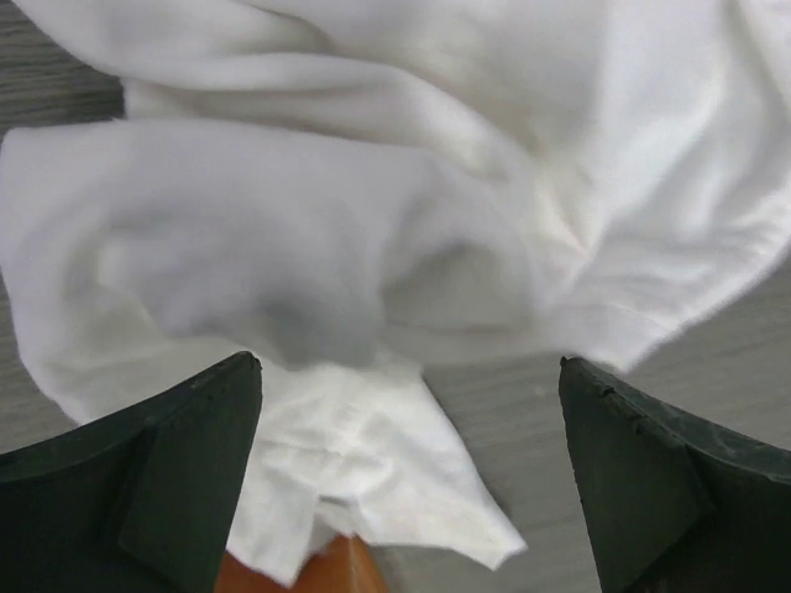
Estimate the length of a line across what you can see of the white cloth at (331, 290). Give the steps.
Physical size ≈ 20.3 cm
Edges: (9, 290), (743, 290)
Size in the image = 743 - 9 = 734 px
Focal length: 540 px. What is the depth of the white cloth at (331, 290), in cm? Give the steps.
Depth = focal length × physical size / size in the image = 540 × 20.3 / 734 = 14.9 cm
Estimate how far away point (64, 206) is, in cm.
12.0
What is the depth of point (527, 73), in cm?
14.1
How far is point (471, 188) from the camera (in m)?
0.15
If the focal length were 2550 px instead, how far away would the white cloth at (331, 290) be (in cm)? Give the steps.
Depth = focal length × physical size / size in the image = 2550 × 20.3 / 734 = 70.5 cm
